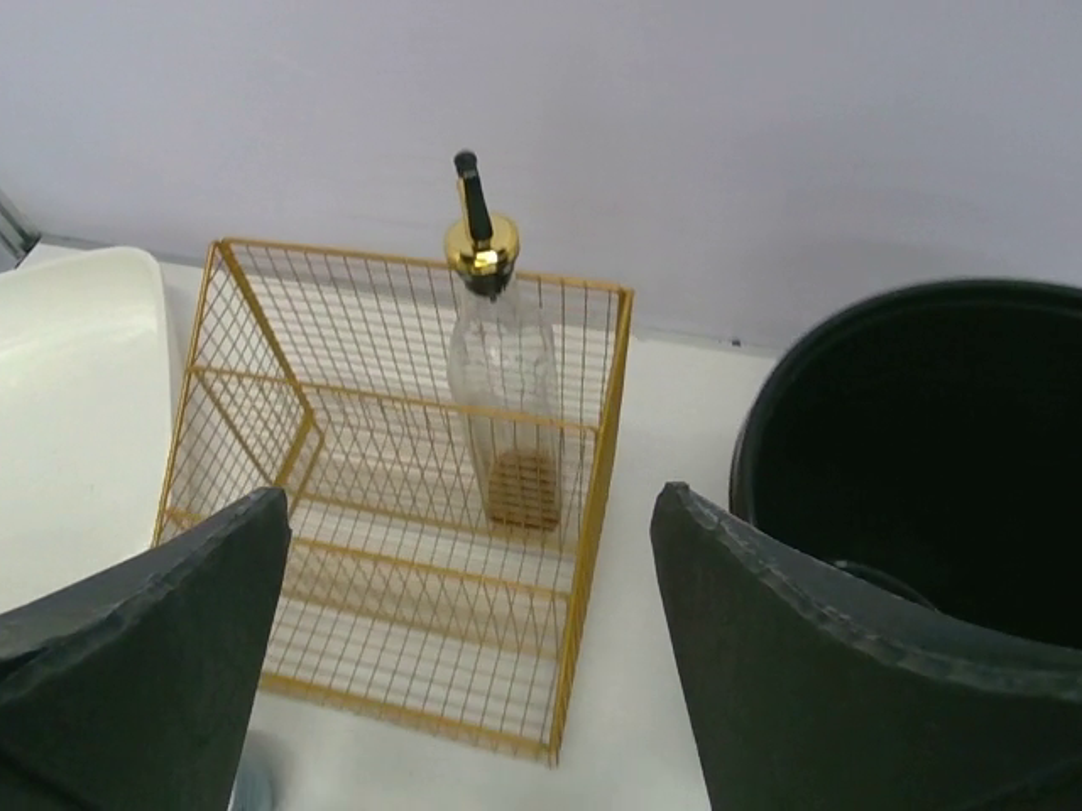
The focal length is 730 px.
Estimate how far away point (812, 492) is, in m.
0.431
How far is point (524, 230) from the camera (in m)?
0.632
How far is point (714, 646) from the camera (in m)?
0.112
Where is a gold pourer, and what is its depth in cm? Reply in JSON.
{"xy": [482, 237], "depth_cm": 32.8}
